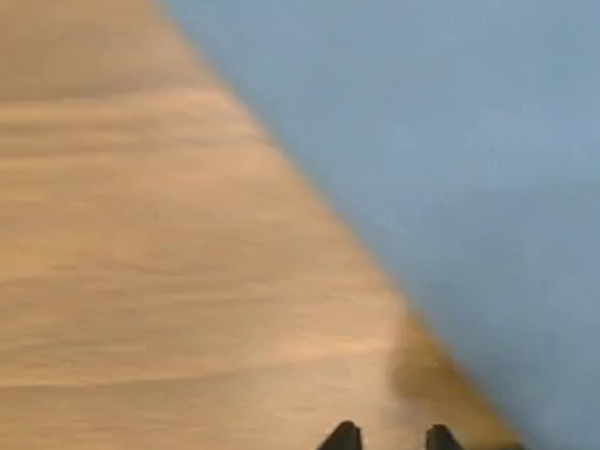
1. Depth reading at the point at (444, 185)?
Approximately 0.149 metres.
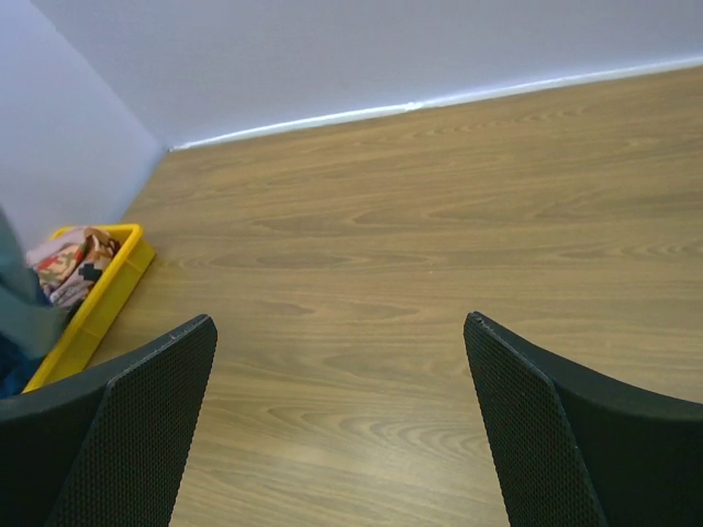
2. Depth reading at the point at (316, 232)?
Approximately 0.630 metres.
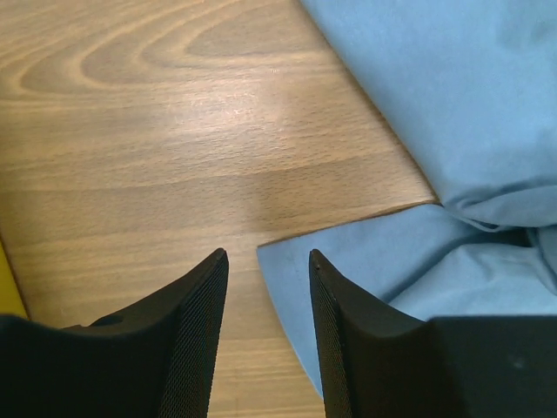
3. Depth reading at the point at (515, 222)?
Approximately 0.157 metres.
